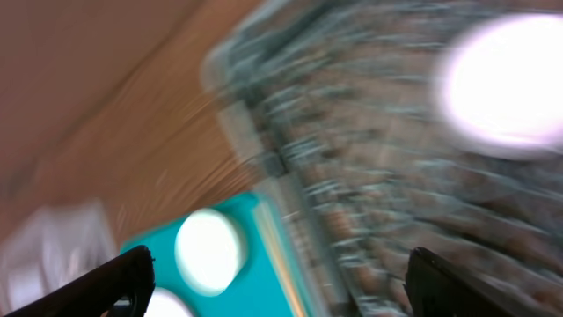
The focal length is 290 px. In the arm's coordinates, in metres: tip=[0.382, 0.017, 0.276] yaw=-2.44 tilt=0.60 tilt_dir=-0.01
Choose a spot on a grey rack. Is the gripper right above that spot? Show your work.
Grey rack: pixel (378, 176)
Going straight down, the gripper lands at: (387, 177)
Offset right in the picture ≈ -0.011 m
Offset up in the picture ≈ 0.001 m
Picture right, in the arm's axes = (cos(yaw), sin(yaw)) = (cos(-2.44), sin(-2.44)) = (-0.764, -0.645)
Picture up, in the arm's axes = (-sin(yaw), cos(yaw)) = (0.645, -0.764)
Move = offset right × picture right + offset up × picture up = -0.011 × (-0.764, -0.645) + 0.001 × (0.645, -0.764) = (0.009, 0.006) m
Goal = tip + move = (0.382, 0.017) + (0.009, 0.006) = (0.391, 0.023) m
Length of the move = √(0.009² + 0.006²) = 0.011 m
Lined up (within 0.02 m)? 0.011 < 0.02, so yes
